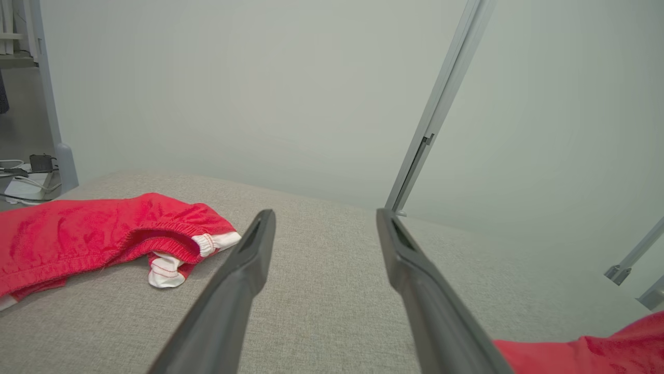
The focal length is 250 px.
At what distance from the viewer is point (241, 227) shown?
34.8 centimetres

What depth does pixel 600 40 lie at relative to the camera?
2.038 ft

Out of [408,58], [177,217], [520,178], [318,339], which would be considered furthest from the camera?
[520,178]

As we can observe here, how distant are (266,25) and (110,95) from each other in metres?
0.438

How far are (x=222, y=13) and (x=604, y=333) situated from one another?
0.914 meters

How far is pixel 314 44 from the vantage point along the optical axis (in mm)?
603

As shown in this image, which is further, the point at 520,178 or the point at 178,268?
the point at 520,178

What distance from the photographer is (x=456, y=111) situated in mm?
704

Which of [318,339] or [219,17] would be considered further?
[219,17]

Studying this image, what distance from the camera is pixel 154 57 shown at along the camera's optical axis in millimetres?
591

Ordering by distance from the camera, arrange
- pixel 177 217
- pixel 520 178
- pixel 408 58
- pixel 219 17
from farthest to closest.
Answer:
pixel 520 178 → pixel 408 58 → pixel 219 17 → pixel 177 217

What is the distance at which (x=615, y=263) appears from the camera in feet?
3.319

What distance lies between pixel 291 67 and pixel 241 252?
64.4 centimetres

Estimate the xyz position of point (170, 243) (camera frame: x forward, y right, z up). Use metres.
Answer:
(0.245, -0.157, -0.043)

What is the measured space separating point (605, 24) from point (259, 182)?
102.5 cm

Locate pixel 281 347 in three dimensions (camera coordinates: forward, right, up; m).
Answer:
(0.220, -0.043, -0.129)

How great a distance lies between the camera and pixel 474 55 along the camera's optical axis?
638 mm

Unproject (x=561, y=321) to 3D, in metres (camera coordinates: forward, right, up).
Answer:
(0.337, 0.317, -0.168)

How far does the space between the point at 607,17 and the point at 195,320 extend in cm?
104.3

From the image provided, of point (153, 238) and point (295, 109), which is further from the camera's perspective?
point (295, 109)

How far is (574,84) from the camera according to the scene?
2.218 feet

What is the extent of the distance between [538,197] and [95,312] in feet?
3.633

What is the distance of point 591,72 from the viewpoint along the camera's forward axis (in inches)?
26.00
